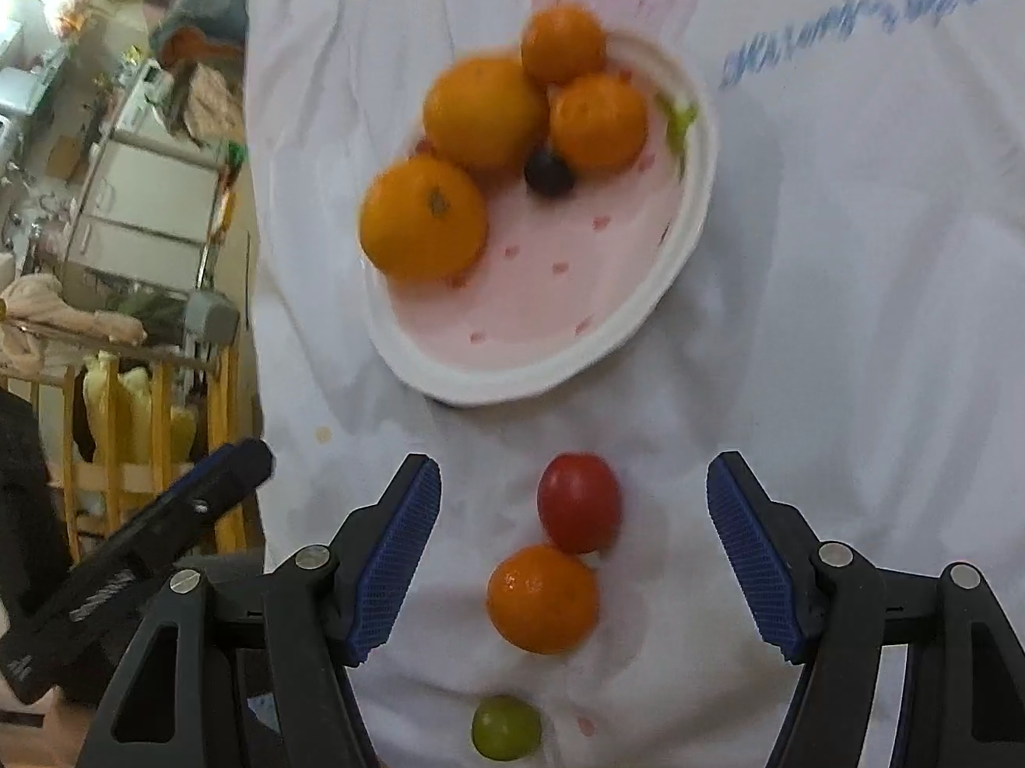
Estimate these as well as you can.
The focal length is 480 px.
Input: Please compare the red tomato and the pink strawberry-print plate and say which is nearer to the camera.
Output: The red tomato
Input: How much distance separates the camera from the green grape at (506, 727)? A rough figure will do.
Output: ~6 inches
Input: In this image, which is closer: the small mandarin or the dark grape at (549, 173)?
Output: The small mandarin
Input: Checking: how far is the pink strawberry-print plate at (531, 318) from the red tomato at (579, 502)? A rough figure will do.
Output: ~3 inches
